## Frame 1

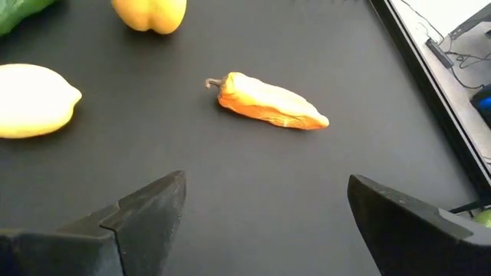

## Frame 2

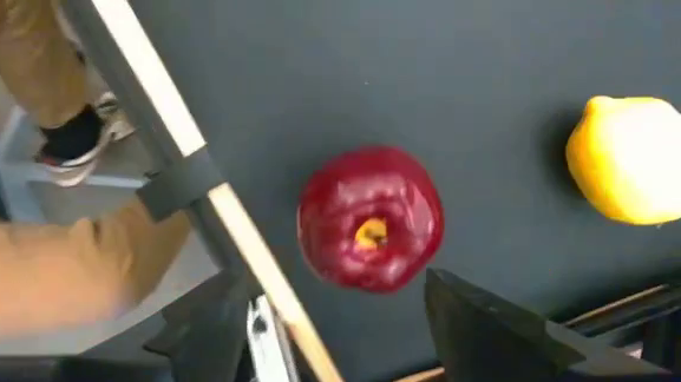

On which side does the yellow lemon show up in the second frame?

Right

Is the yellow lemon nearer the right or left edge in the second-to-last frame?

Left

